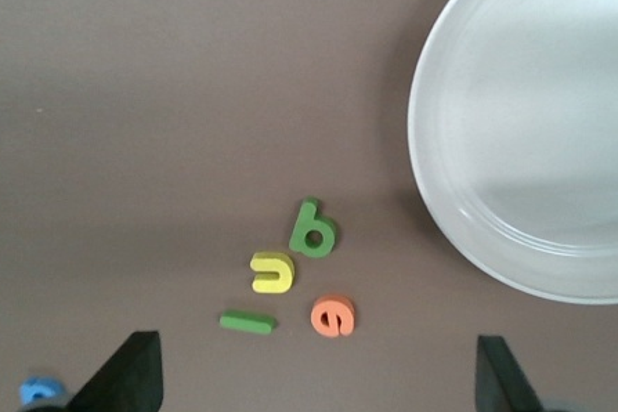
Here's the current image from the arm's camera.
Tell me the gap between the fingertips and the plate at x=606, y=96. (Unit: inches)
7.5 inches
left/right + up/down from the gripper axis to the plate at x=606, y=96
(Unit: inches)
right: 5.4 inches; up: 3.0 inches
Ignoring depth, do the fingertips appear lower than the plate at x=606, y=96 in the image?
yes
